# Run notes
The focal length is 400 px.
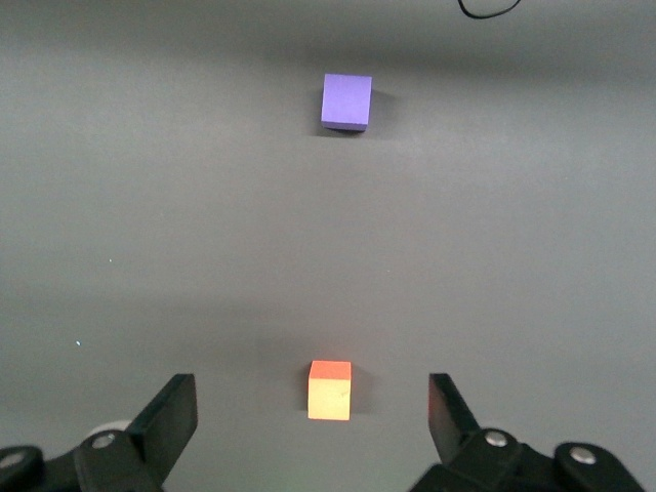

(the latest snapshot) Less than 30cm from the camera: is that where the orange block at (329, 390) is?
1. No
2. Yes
1
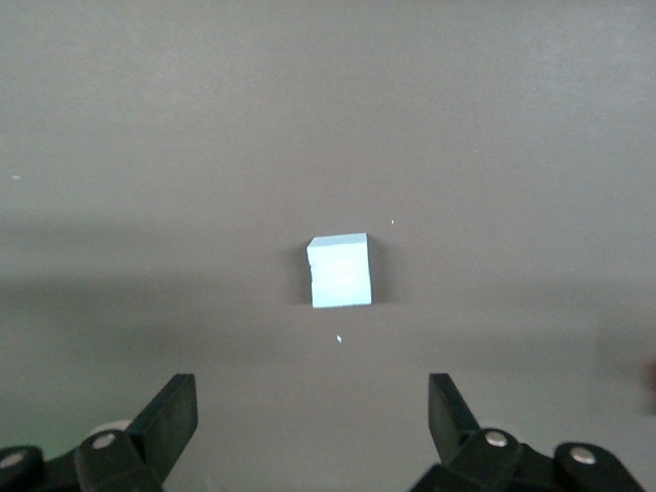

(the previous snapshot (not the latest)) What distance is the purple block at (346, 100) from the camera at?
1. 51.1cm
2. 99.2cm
1
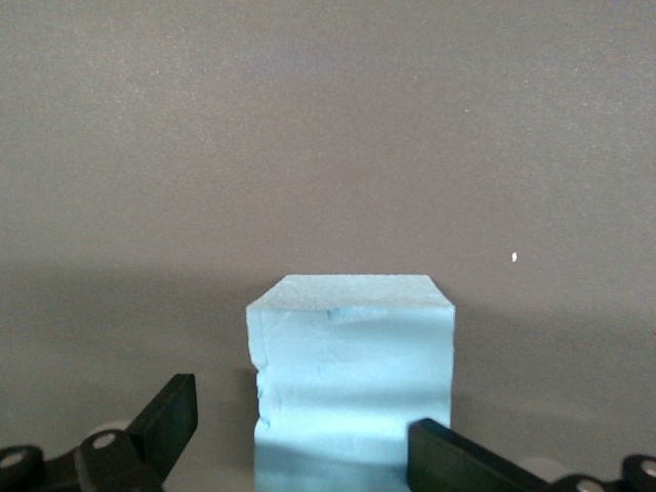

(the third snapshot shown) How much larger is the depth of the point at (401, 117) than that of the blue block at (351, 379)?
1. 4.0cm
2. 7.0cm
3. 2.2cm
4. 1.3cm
1
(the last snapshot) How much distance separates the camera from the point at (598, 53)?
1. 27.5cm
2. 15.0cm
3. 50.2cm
2
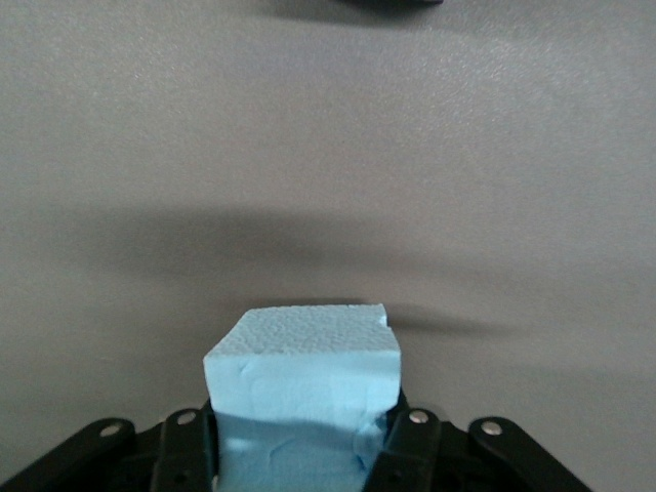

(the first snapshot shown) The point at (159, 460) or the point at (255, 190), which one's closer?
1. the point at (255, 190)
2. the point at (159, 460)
2
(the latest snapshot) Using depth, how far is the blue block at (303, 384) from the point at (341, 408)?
1.5cm
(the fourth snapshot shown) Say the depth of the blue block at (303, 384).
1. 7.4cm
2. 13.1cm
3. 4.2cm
2
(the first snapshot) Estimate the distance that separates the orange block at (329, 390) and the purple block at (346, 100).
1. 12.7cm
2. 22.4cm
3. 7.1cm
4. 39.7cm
4
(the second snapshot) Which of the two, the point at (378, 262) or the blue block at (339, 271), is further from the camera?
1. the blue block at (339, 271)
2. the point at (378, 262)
2
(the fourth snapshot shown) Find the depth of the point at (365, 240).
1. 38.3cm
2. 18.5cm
2
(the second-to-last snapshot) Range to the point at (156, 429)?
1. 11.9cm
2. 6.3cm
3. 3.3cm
1
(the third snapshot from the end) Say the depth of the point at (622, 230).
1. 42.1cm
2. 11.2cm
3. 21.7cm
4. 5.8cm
1
